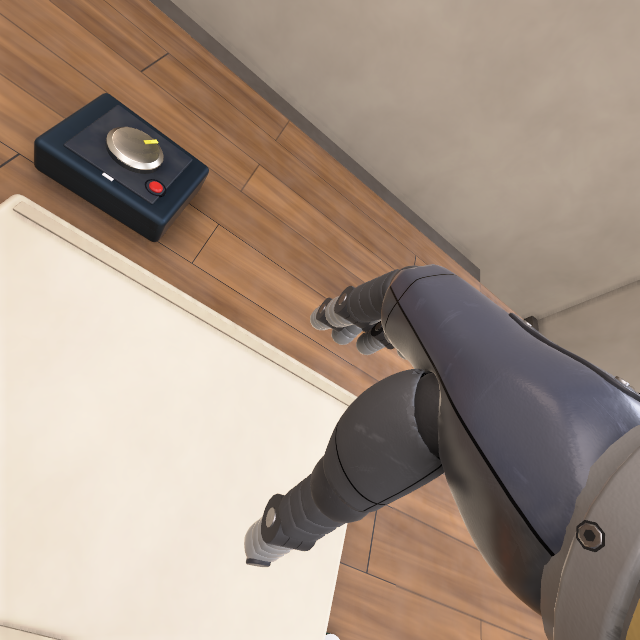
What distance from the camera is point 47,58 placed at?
0.524 metres

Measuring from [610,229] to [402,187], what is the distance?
110.1cm

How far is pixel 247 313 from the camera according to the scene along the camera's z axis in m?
0.545

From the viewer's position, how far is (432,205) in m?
2.130

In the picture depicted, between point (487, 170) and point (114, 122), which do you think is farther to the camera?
point (487, 170)

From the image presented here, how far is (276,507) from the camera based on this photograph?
0.140 metres

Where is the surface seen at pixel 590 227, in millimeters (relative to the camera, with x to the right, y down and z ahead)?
(1430, -489, 1993)

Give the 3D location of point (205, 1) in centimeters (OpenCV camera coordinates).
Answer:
(-50.4, -140.1, 165.9)

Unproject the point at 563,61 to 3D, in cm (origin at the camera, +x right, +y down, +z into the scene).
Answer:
(97.1, -103.0, 150.3)

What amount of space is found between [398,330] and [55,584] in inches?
14.54

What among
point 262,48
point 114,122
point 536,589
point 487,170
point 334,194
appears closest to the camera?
point 536,589

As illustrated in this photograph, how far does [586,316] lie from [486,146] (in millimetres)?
1254

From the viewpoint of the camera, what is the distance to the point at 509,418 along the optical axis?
74mm

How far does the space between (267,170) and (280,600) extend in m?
0.644

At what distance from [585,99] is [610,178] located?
16.57 inches

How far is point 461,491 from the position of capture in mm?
80

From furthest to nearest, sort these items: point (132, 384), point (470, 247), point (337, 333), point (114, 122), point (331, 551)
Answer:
point (470, 247) > point (114, 122) > point (331, 551) > point (132, 384) > point (337, 333)

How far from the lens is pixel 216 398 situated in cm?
44.2

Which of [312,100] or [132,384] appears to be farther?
[312,100]

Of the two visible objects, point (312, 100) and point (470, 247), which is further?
point (470, 247)

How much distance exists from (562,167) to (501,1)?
77.2 cm

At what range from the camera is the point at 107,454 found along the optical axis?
360 mm

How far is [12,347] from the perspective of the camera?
0.351 m
